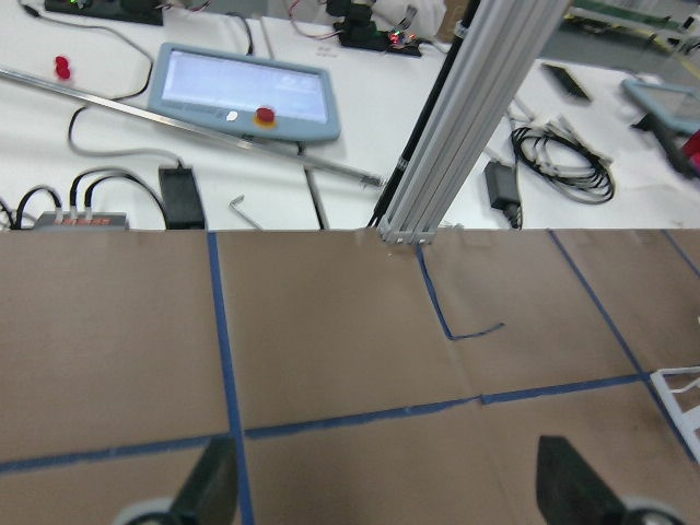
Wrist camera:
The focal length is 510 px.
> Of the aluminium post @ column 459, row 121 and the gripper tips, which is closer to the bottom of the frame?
the gripper tips
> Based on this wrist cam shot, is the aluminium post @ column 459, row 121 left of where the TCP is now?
nope
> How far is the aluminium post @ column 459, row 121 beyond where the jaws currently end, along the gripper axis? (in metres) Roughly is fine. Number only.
0.35
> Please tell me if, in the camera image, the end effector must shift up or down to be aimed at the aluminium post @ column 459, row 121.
up
